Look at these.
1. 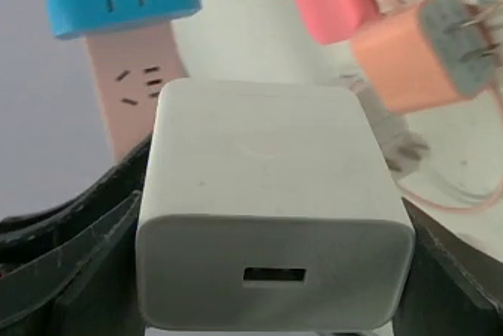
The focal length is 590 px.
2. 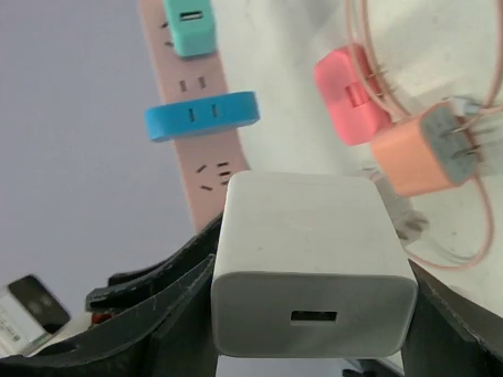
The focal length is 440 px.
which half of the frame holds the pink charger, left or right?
right

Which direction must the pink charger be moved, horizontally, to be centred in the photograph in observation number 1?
left

